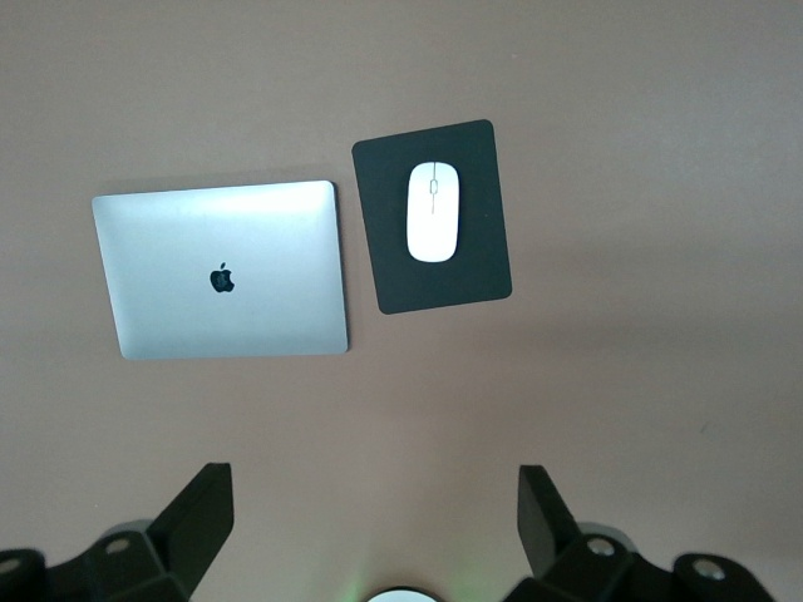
Along the direction of approach, how far does the white mouse at pixel x=433, y=191 lie ahead of the tips? Reply in plain English.
Answer:
The approach depth from the fingertips to the white mouse at pixel x=433, y=191 is about 40.2 cm.
need to line the fingers up with the white mouse at pixel x=433, y=191, which way, left or right? Reply in plain English.
Answer:
For alignment with the white mouse at pixel x=433, y=191, the direction of travel is right.
Which way in the onboard image, up or down, gets the tool pointing at the white mouse at pixel x=433, y=191? Reply in plain English.
Answer:
From the wrist cam's viewpoint, getting the tool on the white mouse at pixel x=433, y=191 means going up.
